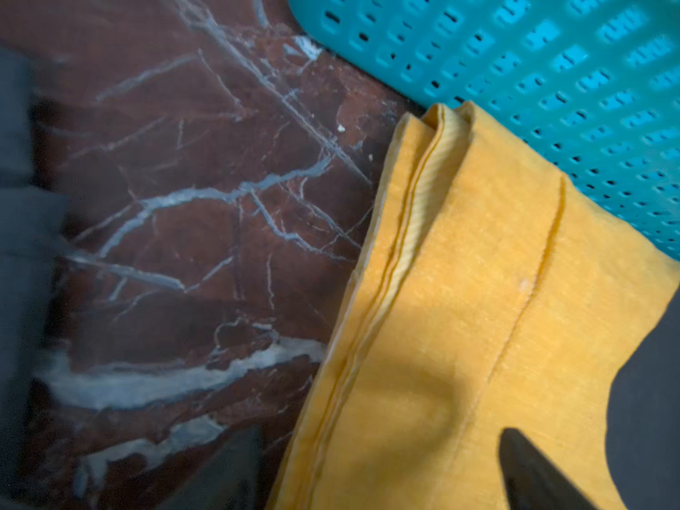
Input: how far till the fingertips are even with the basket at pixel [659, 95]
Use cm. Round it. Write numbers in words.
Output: four centimetres
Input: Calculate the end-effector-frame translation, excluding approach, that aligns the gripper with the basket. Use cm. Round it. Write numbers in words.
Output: eight centimetres right, nine centimetres up
